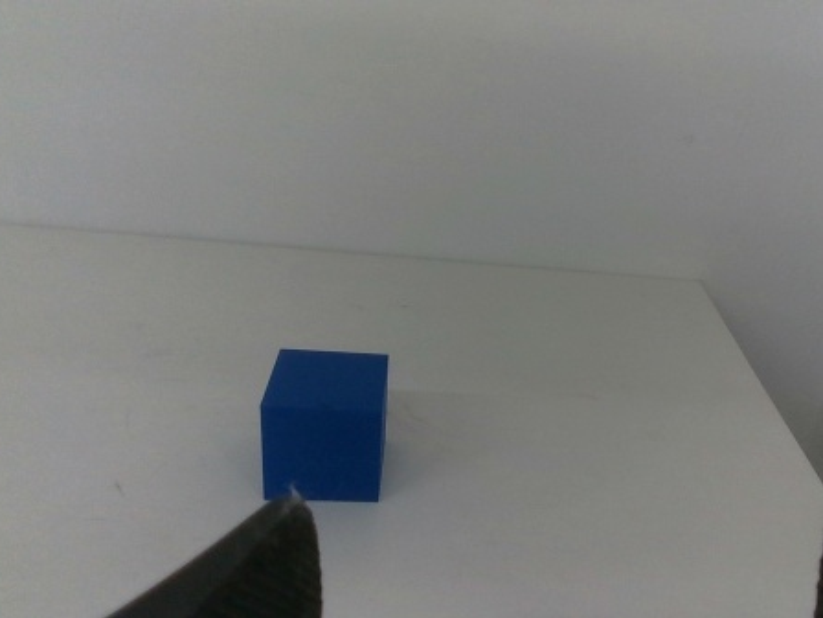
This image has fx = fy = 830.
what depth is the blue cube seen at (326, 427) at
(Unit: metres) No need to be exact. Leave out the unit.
0.36
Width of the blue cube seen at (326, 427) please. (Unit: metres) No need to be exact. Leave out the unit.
0.05
